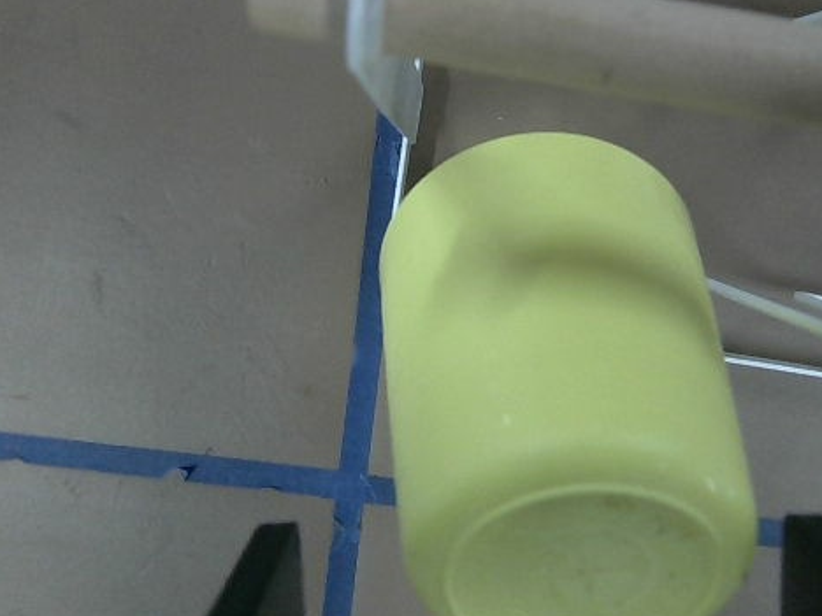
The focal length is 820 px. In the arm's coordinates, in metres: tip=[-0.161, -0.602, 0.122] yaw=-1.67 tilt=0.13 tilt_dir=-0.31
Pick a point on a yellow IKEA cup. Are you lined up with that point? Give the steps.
Yellow IKEA cup: at (580, 522)
Going straight down, the gripper lands at: (536, 539)
Error right in the image ~ 0.003 m
Error up in the image ~ 0.015 m
Image right, in the arm's axes = (cos(yaw), sin(yaw)) = (cos(-1.67), sin(-1.67)) = (-0.099, -0.995)
Image up, in the arm's axes = (-sin(yaw), cos(yaw)) = (0.995, -0.099)
Move = error right * image right + error up * image up = 0.003 * (-0.099, -0.995) + 0.015 * (0.995, -0.099) = (0.015, -0.004) m
Goal = tip + move = (-0.161, -0.602) + (0.015, -0.004) = (-0.146, -0.606) m
Length of the move = sqrt(0.015**2 + (-0.004)**2) = 0.016 m
Lined up (within 0.02 m)? 0.016 < 0.02, so yes
